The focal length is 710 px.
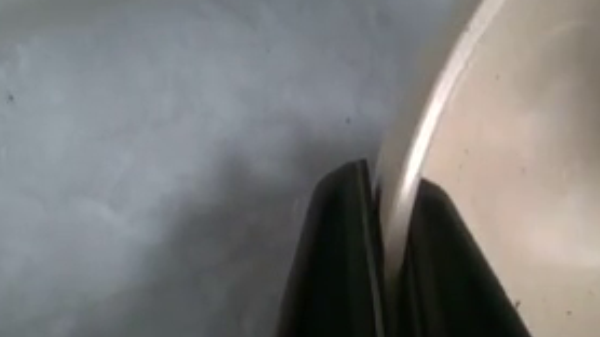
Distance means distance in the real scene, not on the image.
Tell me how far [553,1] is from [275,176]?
50.3cm

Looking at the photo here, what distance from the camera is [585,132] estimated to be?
0.514 feet

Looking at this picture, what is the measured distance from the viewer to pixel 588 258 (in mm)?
159

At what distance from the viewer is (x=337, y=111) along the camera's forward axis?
637 millimetres

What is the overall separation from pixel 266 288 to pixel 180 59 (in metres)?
0.218

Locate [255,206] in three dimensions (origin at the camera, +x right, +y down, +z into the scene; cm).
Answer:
(-4.0, 3.5, 63.9)

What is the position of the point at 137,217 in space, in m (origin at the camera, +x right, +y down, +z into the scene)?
(-0.144, 0.044, 0.630)

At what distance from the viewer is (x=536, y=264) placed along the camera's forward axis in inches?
6.17

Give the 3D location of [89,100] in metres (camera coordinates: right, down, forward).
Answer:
(-0.181, -0.058, 0.621)

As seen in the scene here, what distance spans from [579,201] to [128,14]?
52.6 centimetres

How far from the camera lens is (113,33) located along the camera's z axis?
619 mm

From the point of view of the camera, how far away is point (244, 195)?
63.7 centimetres

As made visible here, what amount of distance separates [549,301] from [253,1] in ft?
1.678

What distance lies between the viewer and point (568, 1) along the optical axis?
0.143 metres

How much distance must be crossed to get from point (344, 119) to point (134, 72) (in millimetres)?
187

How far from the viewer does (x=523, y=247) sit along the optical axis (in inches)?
6.16

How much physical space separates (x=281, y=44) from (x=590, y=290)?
0.498 meters

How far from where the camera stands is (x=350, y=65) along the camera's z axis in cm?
63.5
